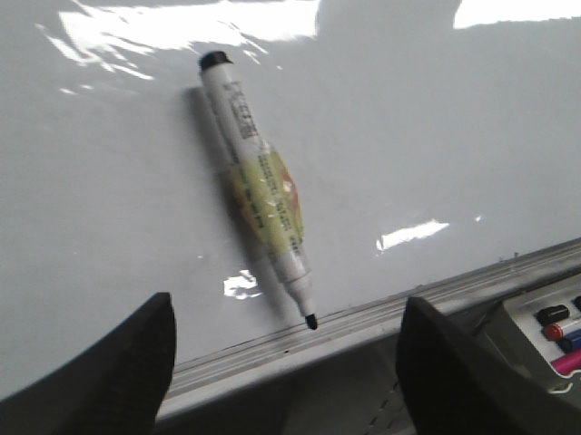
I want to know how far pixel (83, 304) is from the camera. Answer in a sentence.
That's 17.7 cm.
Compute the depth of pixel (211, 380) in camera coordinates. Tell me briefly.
19.2 cm from the camera.
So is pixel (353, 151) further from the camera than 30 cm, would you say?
nope
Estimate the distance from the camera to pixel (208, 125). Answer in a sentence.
It's 20.2 cm away.
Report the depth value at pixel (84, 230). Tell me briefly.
17.9 cm.
